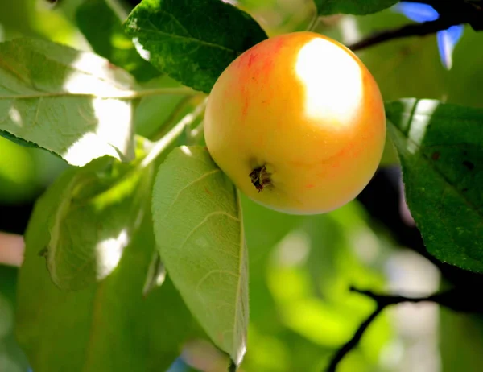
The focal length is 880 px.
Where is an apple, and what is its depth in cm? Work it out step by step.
Location: (296, 123)
Endpoints: (233, 60), (362, 188)
Size in pixels = sqrt((362 - 233)**2 + (188 - 60)**2) = 182 px
True size ~ 6.1 cm
Depth = focal length * true size / size in pixels = 880 * 6.1 / 182 = 29.5 cm
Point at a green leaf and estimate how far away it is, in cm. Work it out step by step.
Location: (204, 245)
Endpoints: (179, 148), (236, 362)
Size in pixels = sqrt((236 - 179)**2 + (362 - 148)**2) = 221 px
True size ~ 7.3 cm
Depth = focal length * true size / size in pixels = 880 * 7.3 / 221 = 29.1 cm
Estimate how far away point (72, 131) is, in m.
0.307
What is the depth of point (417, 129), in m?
0.339
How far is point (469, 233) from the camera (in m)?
0.320
